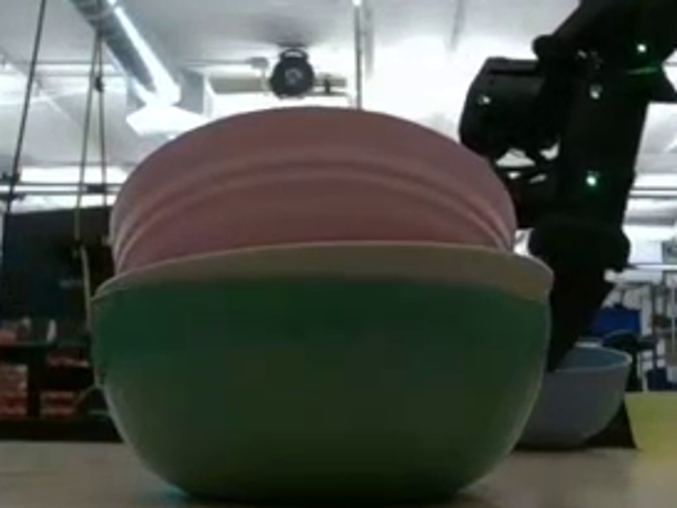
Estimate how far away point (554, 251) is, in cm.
49.9
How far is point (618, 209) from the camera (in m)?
0.565
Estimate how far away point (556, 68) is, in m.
0.589
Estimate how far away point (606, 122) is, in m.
0.555
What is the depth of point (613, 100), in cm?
55.4
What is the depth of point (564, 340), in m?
0.566
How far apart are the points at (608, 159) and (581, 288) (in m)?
0.090
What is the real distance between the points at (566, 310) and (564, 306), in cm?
0.4
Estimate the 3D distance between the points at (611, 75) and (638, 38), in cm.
2.9
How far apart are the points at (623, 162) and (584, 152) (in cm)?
2.8
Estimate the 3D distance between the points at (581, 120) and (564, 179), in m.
0.042
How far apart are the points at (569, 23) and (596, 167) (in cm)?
10.1
